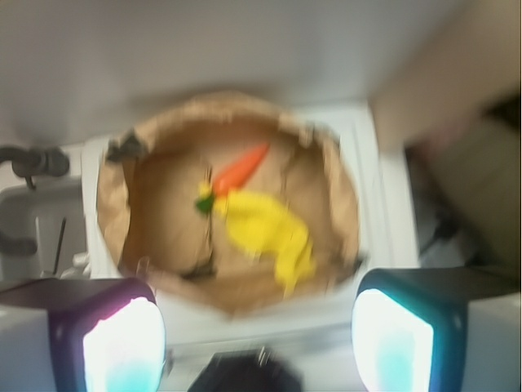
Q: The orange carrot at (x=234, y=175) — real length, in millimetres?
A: 89 millimetres
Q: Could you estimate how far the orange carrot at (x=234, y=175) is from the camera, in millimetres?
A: 362 millimetres
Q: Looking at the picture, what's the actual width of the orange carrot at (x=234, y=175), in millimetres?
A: 30 millimetres
